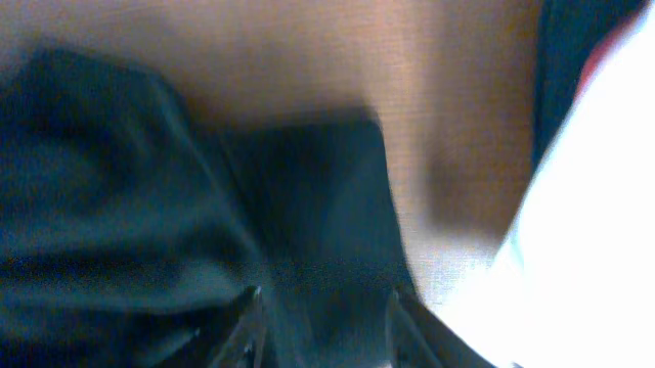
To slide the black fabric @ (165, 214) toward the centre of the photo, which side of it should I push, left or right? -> Left
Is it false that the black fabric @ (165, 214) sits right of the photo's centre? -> Yes
